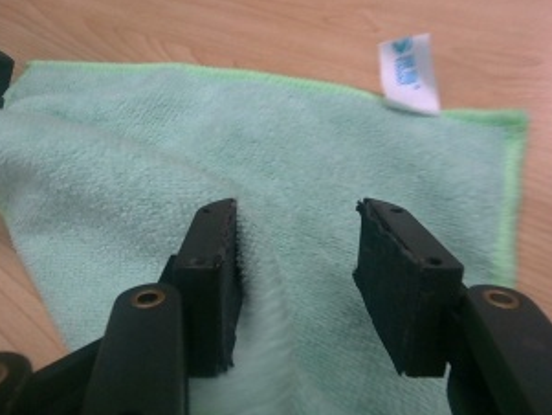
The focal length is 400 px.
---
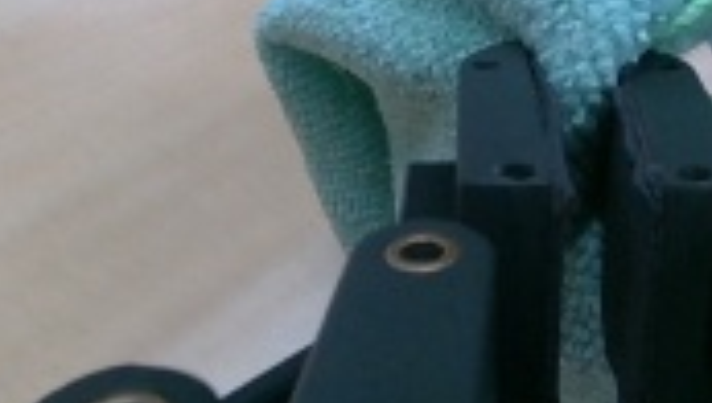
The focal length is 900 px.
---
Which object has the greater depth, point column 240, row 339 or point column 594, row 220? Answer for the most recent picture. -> Point column 240, row 339.
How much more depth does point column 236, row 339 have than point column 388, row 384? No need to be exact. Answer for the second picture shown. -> 15 centimetres.
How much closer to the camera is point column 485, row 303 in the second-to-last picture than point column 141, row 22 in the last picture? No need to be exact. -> 20 centimetres.
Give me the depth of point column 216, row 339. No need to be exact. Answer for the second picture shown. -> 22 centimetres.
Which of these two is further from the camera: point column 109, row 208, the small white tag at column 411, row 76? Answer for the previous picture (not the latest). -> The small white tag at column 411, row 76.
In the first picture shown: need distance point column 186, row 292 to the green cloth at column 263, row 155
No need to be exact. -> 10 centimetres.
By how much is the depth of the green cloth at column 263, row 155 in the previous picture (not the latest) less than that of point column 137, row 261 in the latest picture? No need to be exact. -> 6 centimetres.
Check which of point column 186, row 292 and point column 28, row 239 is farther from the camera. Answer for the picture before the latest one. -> Point column 28, row 239.
